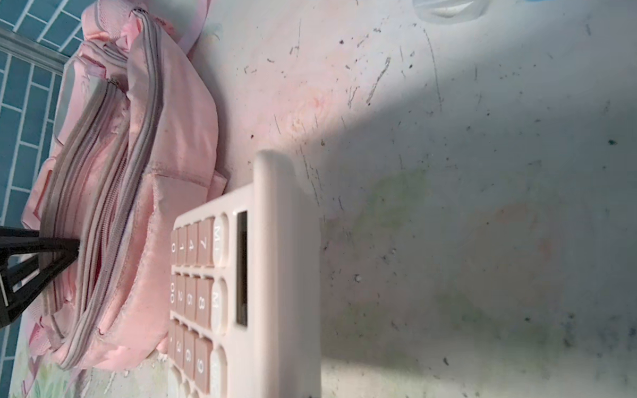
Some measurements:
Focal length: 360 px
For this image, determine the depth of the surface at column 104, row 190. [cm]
Roughly 27.0 cm
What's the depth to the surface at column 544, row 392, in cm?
Roughly 15.0 cm
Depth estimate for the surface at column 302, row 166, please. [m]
Roughly 0.252 m
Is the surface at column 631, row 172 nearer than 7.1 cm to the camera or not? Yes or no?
No
